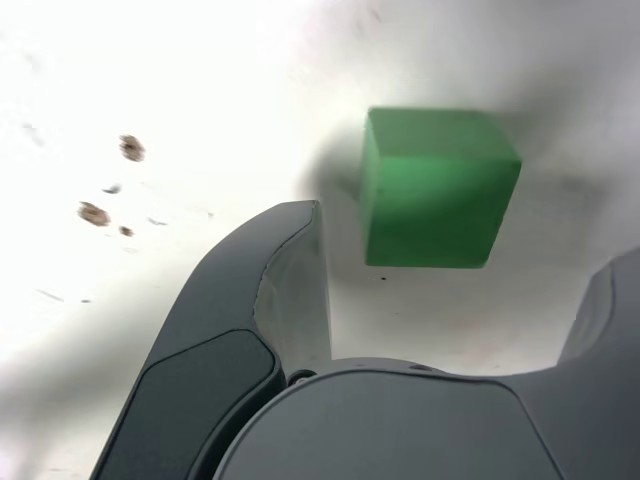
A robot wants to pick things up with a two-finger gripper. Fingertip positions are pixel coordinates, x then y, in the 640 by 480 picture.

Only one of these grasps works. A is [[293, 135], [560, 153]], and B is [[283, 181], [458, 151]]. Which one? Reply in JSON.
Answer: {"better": "A", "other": "finger_hits_object"}

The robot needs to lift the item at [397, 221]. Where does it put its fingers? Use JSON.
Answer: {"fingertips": [[327, 178], [529, 131]]}

